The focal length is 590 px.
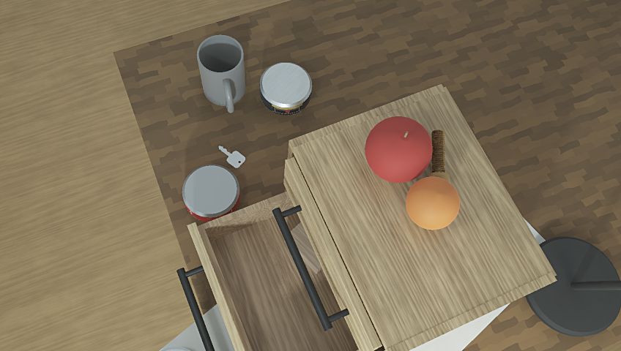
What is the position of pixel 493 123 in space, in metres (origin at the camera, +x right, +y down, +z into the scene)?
(0.307, -0.087, 0.992)

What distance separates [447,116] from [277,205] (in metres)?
0.270

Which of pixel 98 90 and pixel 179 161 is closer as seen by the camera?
pixel 179 161

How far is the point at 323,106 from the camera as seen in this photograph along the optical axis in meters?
0.982

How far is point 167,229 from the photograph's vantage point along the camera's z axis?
1614 mm

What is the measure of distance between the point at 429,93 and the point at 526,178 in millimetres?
299

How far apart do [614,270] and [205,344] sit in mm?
612

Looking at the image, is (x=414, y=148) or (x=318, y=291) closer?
(x=414, y=148)

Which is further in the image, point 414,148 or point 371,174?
point 371,174

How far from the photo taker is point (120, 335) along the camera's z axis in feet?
4.931

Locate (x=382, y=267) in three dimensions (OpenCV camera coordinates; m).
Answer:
(0.082, 0.105, 0.673)

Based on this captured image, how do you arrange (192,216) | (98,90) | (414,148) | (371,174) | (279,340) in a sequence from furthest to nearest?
(98,90), (192,216), (279,340), (371,174), (414,148)

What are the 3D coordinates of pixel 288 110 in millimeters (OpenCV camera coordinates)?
(-36, -105, 950)

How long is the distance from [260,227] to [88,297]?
857 millimetres

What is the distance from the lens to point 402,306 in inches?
25.92

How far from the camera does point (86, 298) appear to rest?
1531mm

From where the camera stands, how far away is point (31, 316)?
1505 mm

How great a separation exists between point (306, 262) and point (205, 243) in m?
0.152

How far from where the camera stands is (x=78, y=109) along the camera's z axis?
5.677ft

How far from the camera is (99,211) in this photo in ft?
5.314

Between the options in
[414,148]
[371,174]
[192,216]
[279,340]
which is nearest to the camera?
[414,148]

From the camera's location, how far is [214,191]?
0.876 metres

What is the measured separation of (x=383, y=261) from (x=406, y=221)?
0.187 ft
